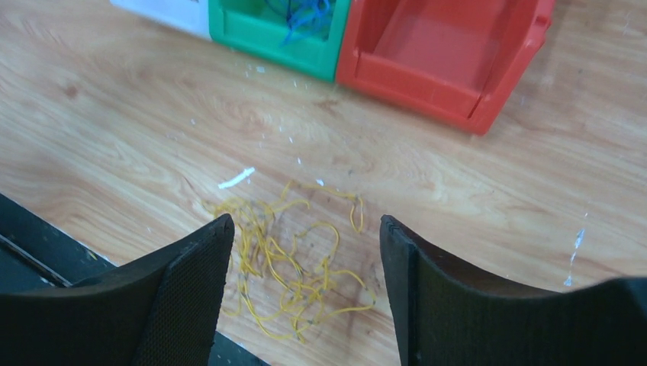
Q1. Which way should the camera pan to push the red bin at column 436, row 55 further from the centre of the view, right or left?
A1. left

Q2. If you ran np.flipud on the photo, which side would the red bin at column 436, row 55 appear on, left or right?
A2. right

